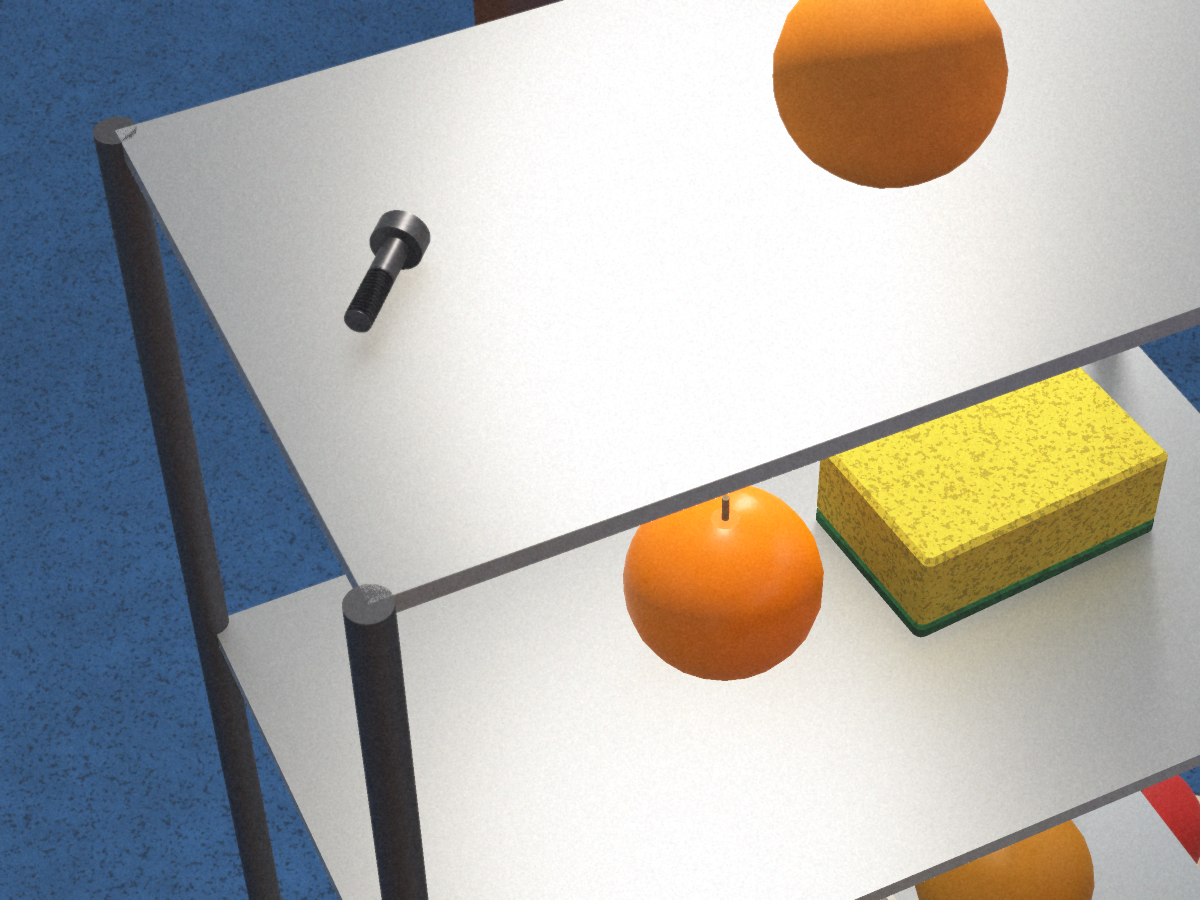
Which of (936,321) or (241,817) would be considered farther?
(241,817)

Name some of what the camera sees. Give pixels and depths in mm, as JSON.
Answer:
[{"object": "bolt", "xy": [392, 255], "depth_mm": 670}]

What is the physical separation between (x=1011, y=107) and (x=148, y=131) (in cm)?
25.2

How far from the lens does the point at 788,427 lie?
638mm

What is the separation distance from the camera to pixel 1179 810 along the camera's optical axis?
1.29m

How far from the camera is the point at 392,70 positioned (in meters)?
0.74

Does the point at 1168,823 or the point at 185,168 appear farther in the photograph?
the point at 1168,823

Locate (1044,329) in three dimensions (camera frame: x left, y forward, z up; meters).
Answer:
(-0.118, 0.662, 0.032)

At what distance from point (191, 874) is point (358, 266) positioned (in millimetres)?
1822

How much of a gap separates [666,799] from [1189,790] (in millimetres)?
563

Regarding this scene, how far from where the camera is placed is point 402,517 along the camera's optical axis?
0.62 meters

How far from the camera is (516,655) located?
0.87 metres

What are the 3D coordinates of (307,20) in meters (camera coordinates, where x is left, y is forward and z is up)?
(0.397, 3.376, 0.582)

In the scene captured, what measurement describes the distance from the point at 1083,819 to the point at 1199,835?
0.23 m

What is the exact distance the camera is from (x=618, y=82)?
2.424 ft

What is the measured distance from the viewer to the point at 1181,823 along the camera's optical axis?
1291 mm

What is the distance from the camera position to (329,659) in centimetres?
87.3

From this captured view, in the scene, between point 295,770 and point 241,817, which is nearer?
point 295,770
